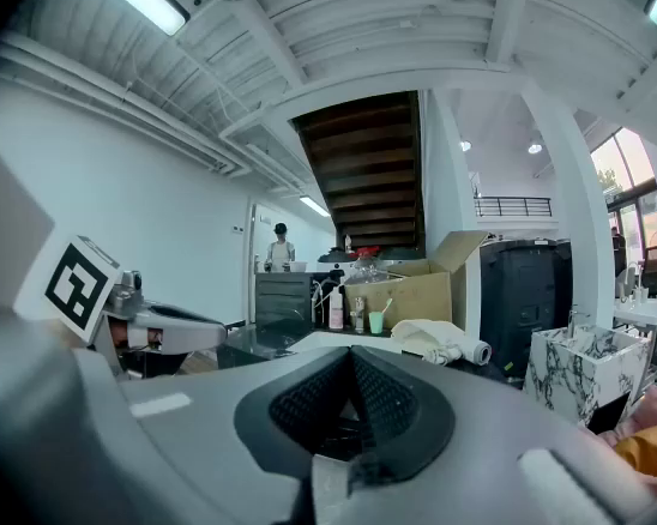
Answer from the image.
Operator: the camera and the white hair dryer located at (474, 351) less than 0.8 m apart?
Robot: yep
Operator: Need the closer of the spot at pixel (205, 240) and the cream cloth bag located at (427, 337) to the camera.
Robot: the cream cloth bag located at (427, 337)
Operator: Does the spot at pixel (440, 212) appear deeper in the image than the spot at pixel (423, 245)?
Robot: nope
Operator: How far is the spot at pixel (312, 192) from where the picture was taken in meters?
Robot: approximately 3.24 m
Operator: Could you estimate how far the spot at pixel (293, 210) is from the camera in meters?
Robot: approximately 3.78 m
Operator: Depth estimate for the spot at pixel (383, 134), please. Use meters.
Robot: approximately 1.56 m
